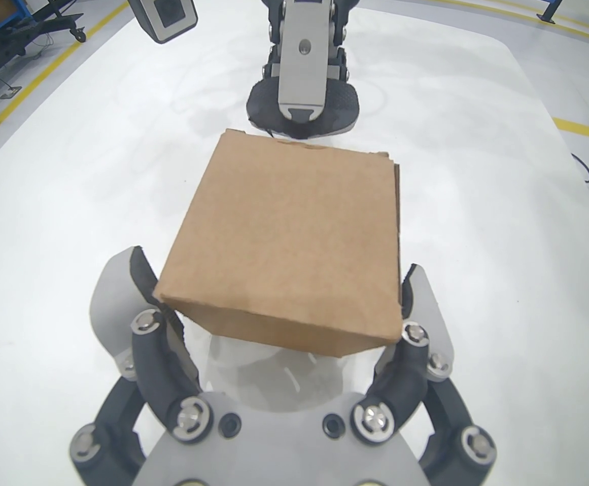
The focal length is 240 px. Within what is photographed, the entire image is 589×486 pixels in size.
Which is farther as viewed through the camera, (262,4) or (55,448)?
(262,4)

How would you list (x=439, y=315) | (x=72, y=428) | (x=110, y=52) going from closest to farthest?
(x=439, y=315) < (x=72, y=428) < (x=110, y=52)

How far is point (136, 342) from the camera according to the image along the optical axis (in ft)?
0.23

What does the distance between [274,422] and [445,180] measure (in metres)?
0.24

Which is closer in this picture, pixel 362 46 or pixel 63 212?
pixel 63 212

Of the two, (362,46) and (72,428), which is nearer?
(72,428)

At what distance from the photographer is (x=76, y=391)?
123 millimetres

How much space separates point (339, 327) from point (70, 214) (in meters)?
0.22

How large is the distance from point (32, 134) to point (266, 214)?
11.84 inches

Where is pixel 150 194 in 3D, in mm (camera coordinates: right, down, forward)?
(-117, -40, 194)

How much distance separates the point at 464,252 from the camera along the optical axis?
0.19m

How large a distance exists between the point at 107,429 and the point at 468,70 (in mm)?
487

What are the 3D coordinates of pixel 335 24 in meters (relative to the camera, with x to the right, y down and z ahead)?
(0.024, -0.129, 0.143)

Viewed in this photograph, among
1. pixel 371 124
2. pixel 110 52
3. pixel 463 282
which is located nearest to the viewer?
pixel 463 282

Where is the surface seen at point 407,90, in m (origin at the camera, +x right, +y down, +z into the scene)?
(0.134, -0.181, 0.291)

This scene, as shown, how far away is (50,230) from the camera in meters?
0.17

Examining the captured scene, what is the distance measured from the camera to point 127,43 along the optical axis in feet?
1.03

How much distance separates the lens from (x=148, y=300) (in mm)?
84

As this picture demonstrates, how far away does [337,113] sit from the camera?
0.17 metres

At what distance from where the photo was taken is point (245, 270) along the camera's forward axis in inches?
3.36

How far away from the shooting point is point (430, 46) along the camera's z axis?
0.35m

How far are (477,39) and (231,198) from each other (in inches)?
20.82

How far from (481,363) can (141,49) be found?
1.589 ft
